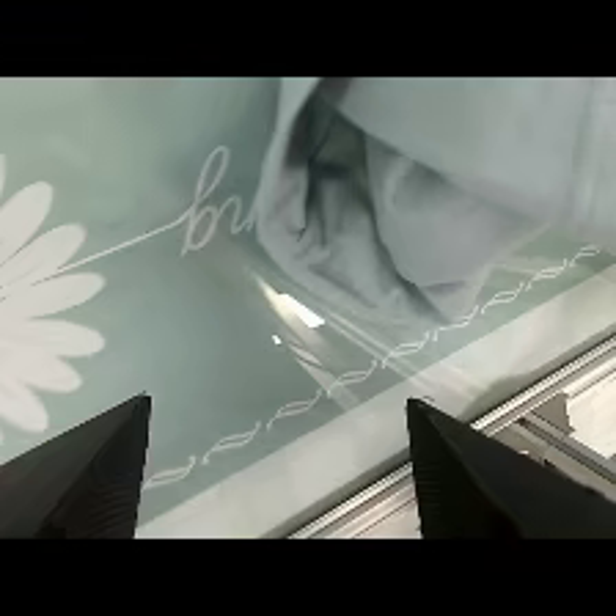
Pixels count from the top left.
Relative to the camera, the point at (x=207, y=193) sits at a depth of 27.1 centimeters.
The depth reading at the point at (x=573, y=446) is 37.2 centimeters.
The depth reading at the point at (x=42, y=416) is 26.7 centimeters.
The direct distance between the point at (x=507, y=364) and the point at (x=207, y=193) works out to 23.1 centimeters.
